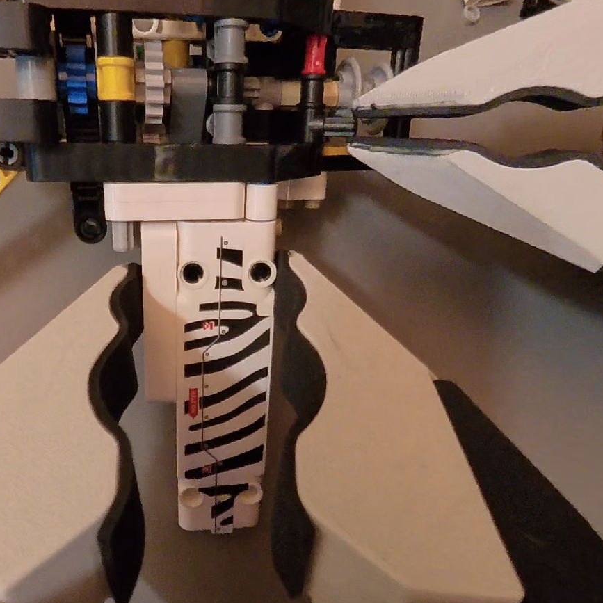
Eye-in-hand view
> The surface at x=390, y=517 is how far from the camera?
It's roughly 7.4 centimetres from the lens.
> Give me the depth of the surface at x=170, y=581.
Approximately 15.7 centimetres.
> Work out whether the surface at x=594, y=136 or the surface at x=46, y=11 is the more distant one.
The surface at x=594, y=136 lies farther out.
